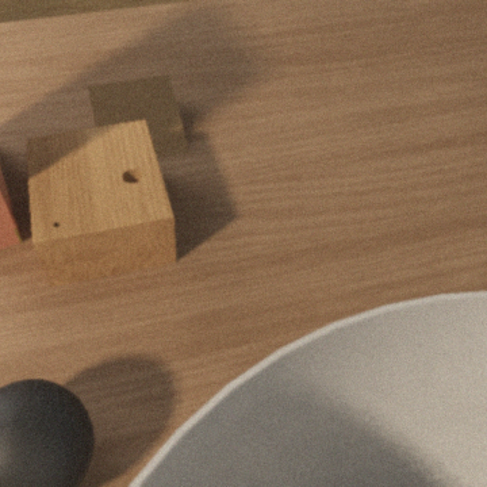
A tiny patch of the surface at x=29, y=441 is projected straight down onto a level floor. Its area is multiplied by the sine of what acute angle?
68 degrees.
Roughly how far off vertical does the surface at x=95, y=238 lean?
1 degree.
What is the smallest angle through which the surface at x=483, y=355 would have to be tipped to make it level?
87 degrees.
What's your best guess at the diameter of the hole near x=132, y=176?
12 millimetres.
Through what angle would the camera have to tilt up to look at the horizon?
52 degrees.
